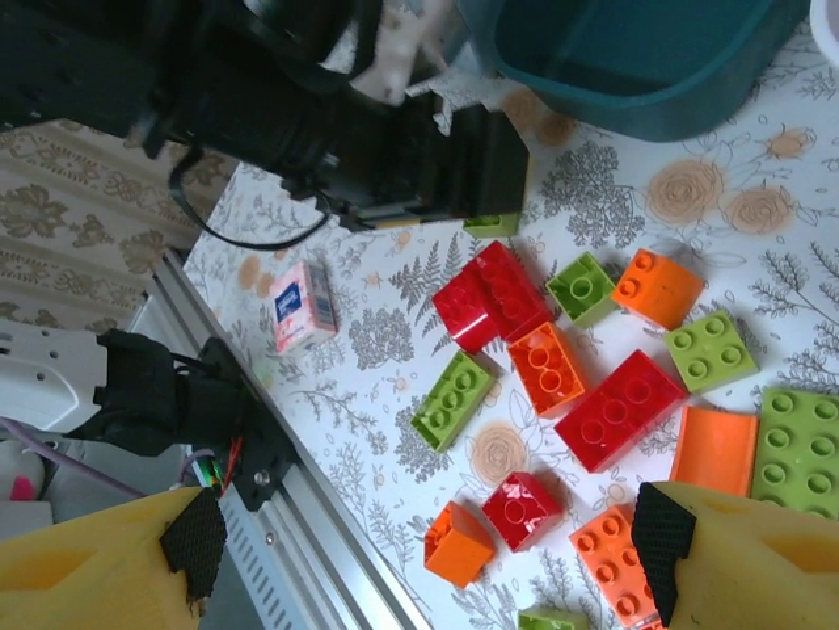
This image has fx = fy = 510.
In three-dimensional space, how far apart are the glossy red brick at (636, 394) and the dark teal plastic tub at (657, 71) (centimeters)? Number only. 20.6
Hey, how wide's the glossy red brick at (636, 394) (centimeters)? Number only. 3.2
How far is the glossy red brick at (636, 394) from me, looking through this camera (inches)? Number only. 10.4
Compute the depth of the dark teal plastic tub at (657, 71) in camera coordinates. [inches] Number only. 12.6
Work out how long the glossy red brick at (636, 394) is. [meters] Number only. 0.064
